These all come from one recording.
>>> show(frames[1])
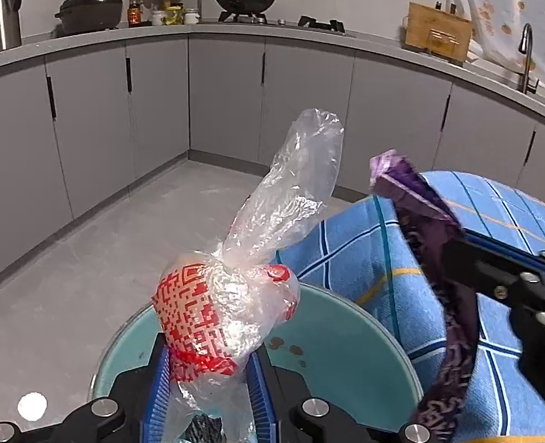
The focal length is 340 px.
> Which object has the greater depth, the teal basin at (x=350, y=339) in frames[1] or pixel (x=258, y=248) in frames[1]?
The teal basin at (x=350, y=339) in frames[1]
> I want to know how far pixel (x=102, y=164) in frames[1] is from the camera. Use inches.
49.5 in
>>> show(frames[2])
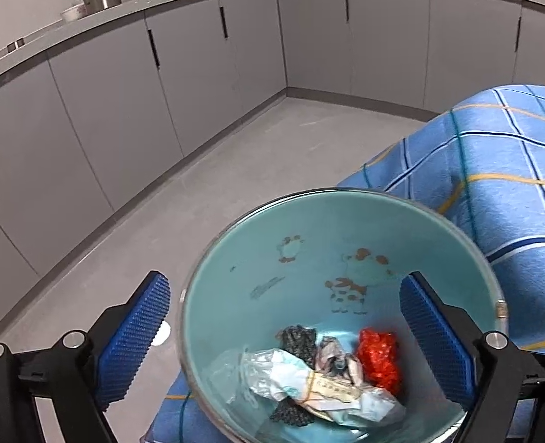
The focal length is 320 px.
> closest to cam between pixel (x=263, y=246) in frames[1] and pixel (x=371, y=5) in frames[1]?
Pixel (x=263, y=246) in frames[1]
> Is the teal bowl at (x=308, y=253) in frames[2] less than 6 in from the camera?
Nope
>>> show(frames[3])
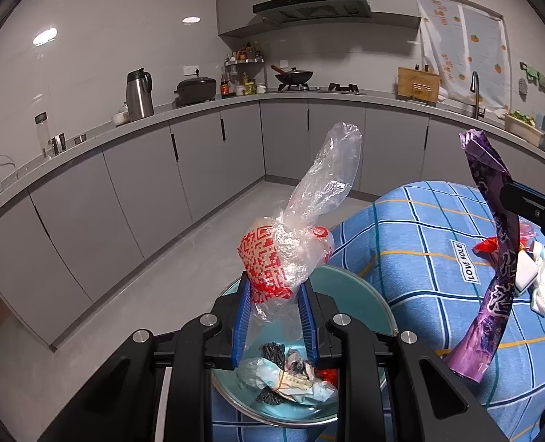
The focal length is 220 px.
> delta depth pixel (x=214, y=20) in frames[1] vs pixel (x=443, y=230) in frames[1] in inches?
63.3 in
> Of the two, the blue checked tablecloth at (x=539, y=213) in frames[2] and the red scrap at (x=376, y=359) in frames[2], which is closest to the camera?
The blue checked tablecloth
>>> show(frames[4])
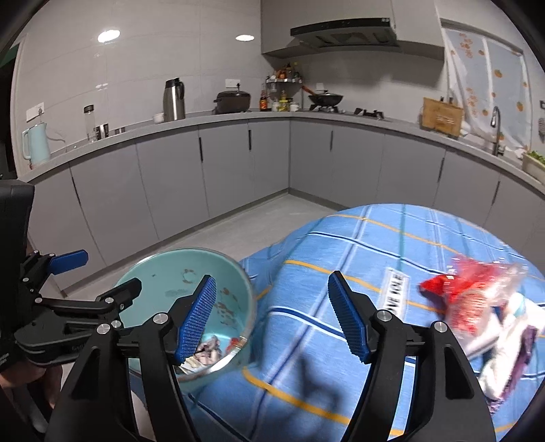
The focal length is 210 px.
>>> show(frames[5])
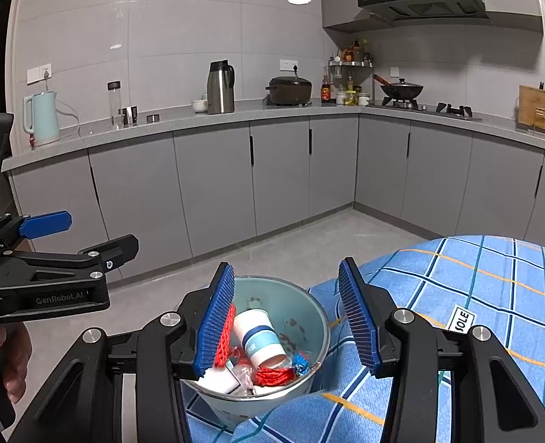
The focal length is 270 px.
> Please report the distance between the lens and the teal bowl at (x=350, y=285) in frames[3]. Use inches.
11.2 in
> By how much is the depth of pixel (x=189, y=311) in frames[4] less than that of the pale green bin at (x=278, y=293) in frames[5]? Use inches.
13.7 in
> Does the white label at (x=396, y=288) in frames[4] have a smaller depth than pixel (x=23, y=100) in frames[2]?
Yep
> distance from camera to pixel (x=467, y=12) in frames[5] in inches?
42.2 in
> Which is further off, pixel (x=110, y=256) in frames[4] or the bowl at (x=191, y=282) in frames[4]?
Pixel (x=110, y=256) in frames[4]
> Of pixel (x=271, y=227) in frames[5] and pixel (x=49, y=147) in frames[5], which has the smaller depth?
Pixel (x=49, y=147) in frames[5]
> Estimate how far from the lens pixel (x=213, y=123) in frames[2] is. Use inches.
55.5 in
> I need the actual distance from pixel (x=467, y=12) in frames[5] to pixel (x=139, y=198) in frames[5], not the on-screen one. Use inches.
90.4 in
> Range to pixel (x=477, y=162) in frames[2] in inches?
9.9 in
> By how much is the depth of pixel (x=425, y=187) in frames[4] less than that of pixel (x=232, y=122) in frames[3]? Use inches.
13.6 in
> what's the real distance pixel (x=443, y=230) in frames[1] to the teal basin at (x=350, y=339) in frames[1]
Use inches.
6.0 in
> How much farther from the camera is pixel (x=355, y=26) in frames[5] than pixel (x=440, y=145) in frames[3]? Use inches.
29.0 in
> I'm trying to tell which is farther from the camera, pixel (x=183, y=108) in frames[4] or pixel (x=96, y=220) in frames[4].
Pixel (x=183, y=108) in frames[4]
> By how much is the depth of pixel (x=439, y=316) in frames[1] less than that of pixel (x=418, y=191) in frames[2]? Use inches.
3.0 in
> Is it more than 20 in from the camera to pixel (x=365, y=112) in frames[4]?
Yep
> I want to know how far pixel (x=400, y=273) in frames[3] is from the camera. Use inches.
10.0 in
